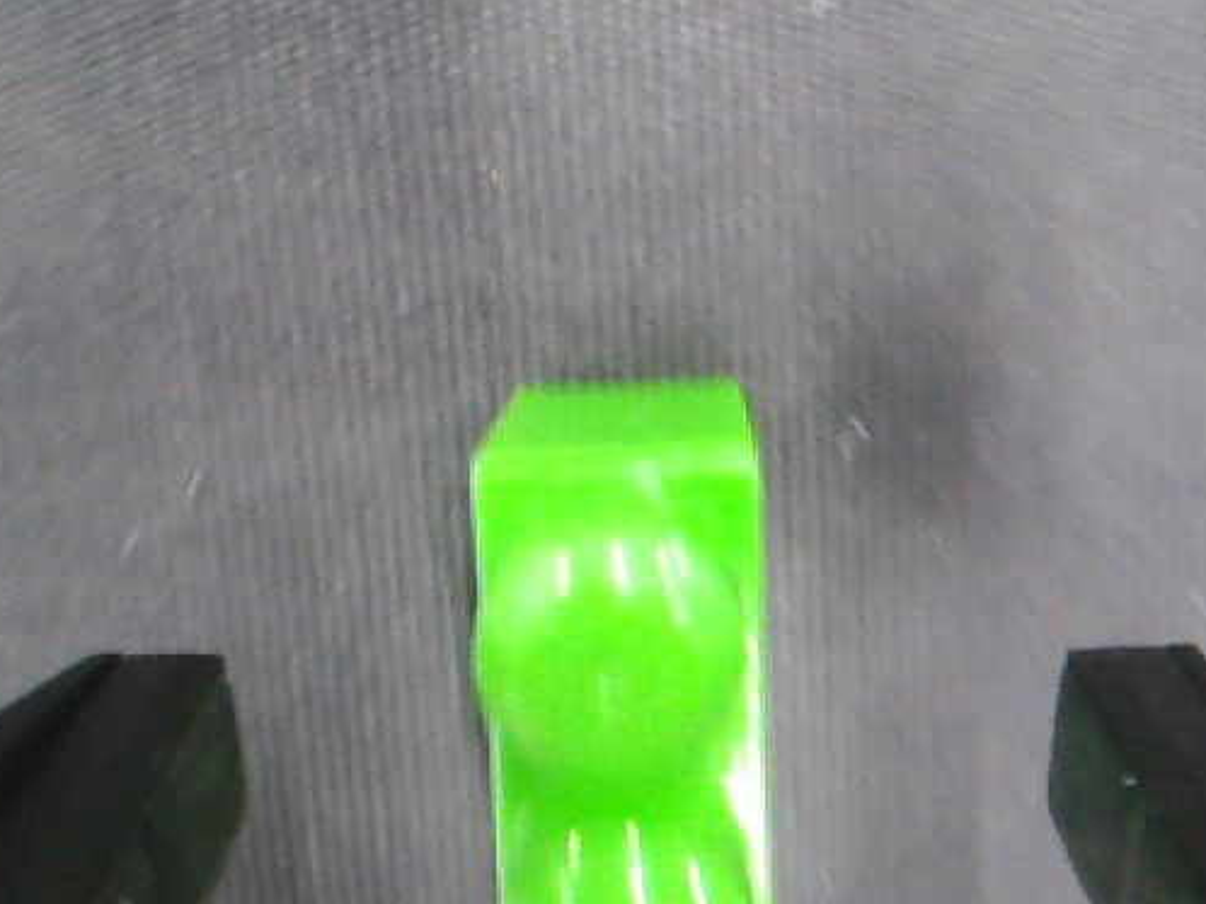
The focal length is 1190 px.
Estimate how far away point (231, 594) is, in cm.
16.2
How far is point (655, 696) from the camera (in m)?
0.12
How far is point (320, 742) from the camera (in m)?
0.17
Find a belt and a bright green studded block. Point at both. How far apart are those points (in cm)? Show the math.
Belt: pixel (613, 151), depth ≈ 14.3 cm
Bright green studded block: pixel (621, 708), depth ≈ 11.9 cm
Gap across the image ≈ 6.0 cm
Depth gap = 14.3 - 11.9 = 2.4 cm
Straight-line distance = √(gap across the image² + depth gap²) = √(6.0² + 2.4²) = 6.5 cm
